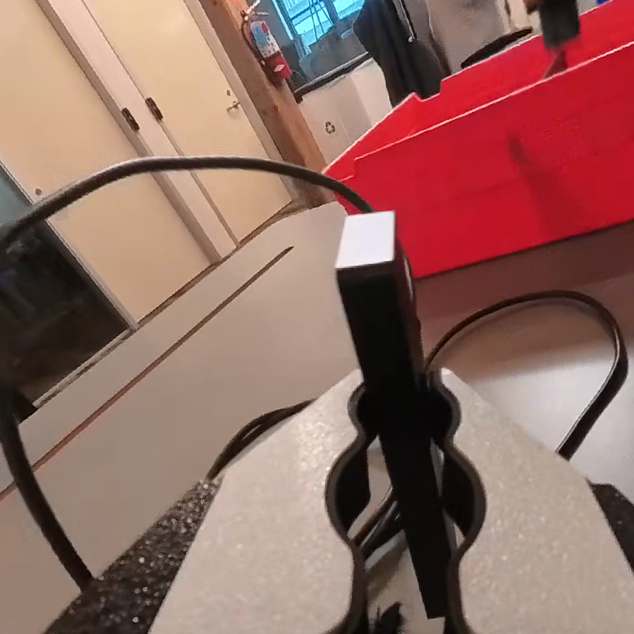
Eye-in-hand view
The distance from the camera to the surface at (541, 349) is 29.4 centimetres.
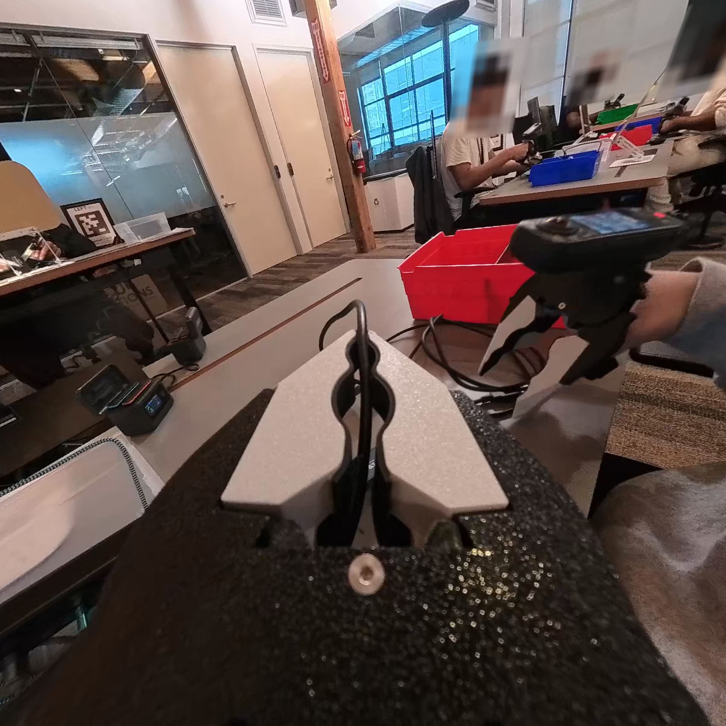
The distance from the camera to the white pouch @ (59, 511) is 34.6 centimetres.
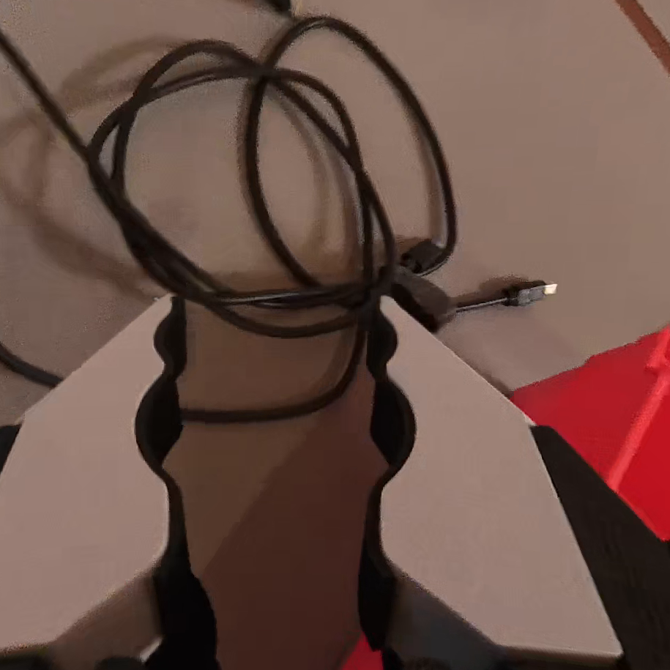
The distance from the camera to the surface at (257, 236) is 27.4 centimetres.
